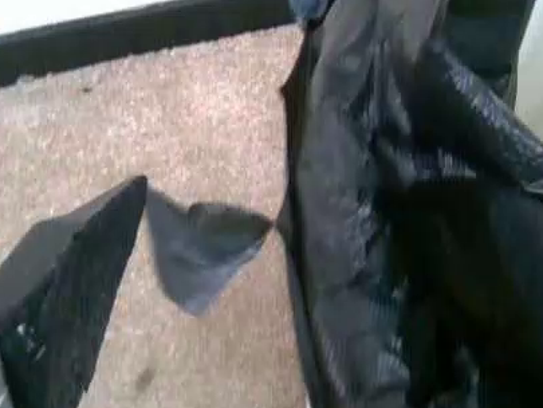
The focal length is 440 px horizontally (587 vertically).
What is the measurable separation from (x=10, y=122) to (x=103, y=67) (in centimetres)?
11.6

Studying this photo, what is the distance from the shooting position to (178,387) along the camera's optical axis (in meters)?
0.39

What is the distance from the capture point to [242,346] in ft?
1.35

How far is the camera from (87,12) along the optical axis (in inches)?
19.90

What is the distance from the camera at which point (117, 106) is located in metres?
0.52

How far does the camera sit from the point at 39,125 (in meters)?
0.51

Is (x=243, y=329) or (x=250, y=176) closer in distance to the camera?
(x=243, y=329)

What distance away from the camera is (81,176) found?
0.48 m

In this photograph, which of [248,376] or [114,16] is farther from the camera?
[114,16]

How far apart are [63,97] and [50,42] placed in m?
0.05

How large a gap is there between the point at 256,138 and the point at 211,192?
0.08 m

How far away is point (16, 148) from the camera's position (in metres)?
0.49

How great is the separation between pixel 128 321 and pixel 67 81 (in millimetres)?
256

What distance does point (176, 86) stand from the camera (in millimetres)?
541

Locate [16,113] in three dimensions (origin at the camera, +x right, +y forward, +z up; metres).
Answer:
(-0.299, 0.511, 0.080)

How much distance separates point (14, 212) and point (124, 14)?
8.22 inches

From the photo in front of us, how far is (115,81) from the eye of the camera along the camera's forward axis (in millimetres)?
539

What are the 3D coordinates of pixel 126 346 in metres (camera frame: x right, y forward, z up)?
(-0.134, 0.407, -0.099)

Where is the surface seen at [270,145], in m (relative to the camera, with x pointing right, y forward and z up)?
(-0.001, 0.510, 0.052)

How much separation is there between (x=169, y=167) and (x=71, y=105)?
13.9cm
